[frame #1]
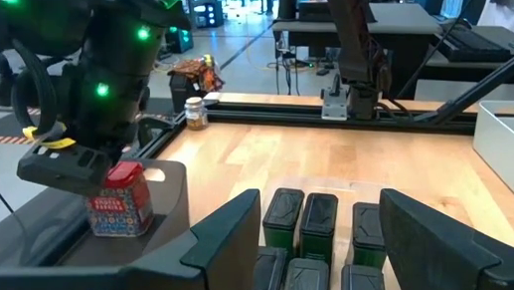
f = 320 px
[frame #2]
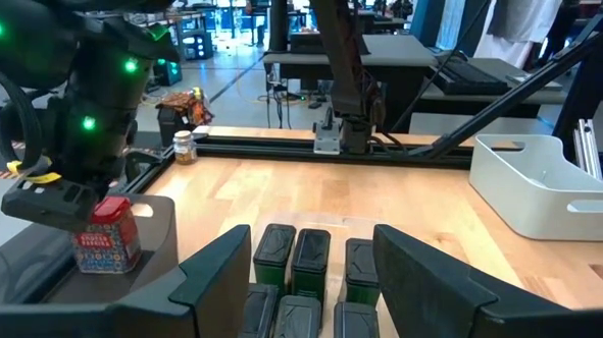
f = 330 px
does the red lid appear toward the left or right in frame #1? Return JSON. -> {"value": "left"}
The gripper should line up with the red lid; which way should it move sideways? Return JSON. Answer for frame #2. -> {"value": "left"}
